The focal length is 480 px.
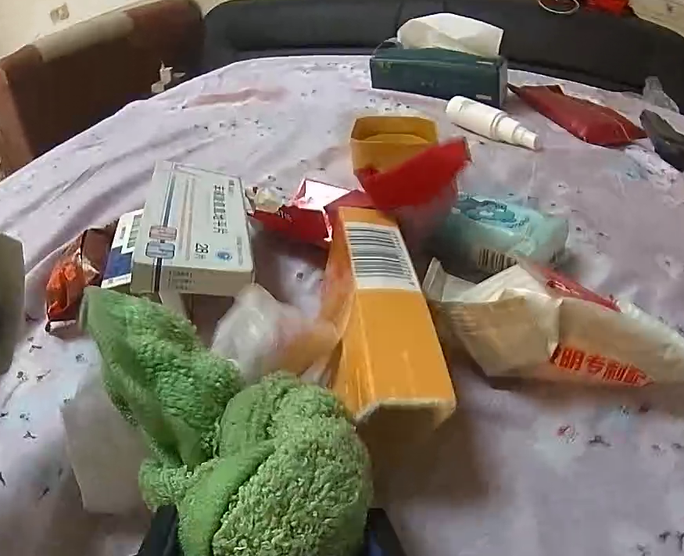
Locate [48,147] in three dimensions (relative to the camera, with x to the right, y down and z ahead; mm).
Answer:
(-984, -520, 1421)

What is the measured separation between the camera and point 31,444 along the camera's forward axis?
0.539ft

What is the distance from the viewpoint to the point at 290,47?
162.8 centimetres

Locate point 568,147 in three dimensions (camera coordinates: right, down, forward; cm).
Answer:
(21.0, -13.0, 40.0)

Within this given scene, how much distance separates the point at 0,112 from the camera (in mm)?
1295

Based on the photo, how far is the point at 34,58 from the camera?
126.4 centimetres

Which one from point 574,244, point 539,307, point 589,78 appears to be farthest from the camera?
point 589,78

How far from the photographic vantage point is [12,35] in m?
2.329

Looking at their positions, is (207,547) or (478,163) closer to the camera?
(207,547)

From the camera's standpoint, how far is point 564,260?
0.813 feet

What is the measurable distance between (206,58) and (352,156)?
1726mm

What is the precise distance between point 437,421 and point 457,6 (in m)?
1.610

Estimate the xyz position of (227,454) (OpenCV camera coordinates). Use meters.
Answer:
(-0.028, 0.042, 0.108)

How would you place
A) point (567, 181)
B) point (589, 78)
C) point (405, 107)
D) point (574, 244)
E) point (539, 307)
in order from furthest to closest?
point (589, 78), point (405, 107), point (567, 181), point (574, 244), point (539, 307)

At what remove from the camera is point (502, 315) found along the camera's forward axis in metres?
0.167

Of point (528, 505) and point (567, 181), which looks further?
point (567, 181)

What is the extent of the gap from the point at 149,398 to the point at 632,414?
0.594ft

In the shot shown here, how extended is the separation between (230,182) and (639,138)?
420 mm

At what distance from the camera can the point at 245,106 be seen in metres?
0.539

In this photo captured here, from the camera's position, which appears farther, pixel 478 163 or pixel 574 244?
pixel 478 163

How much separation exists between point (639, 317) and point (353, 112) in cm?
38.2

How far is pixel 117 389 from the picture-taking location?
121 millimetres

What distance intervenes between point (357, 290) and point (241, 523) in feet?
0.295
